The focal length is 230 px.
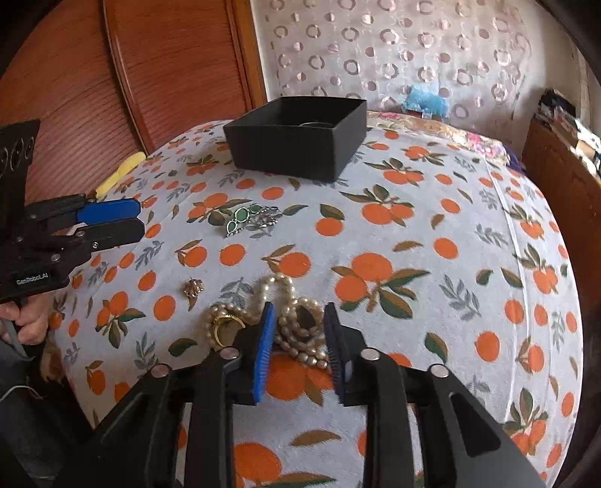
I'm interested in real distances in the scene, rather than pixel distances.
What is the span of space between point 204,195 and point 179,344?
0.528 ft

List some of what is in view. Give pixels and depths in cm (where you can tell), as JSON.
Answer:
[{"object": "small gold brooch", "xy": [193, 288], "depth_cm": 15.3}, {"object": "gold ring", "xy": [222, 326]}]

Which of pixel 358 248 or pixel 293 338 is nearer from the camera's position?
pixel 293 338

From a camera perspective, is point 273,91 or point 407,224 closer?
point 407,224

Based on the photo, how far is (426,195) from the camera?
19.1 centimetres

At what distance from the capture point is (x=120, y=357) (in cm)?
12.0

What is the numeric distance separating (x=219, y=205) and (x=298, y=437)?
0.203m

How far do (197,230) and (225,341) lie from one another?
0.111 metres

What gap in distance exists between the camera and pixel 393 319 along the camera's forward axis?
124mm

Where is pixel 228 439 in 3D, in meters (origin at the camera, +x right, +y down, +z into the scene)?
(-0.017, 0.046, 0.041)

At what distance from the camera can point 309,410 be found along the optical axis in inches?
3.86

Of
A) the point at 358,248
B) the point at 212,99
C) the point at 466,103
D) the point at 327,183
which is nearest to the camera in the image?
the point at 358,248

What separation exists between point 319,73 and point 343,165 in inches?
80.80

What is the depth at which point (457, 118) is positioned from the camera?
1316 mm

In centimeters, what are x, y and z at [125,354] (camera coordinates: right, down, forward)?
(-12.8, 7.5, 12.2)

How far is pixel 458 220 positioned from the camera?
0.547 feet

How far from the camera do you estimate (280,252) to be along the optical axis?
0.546 feet

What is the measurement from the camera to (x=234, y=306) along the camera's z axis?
0.462 feet
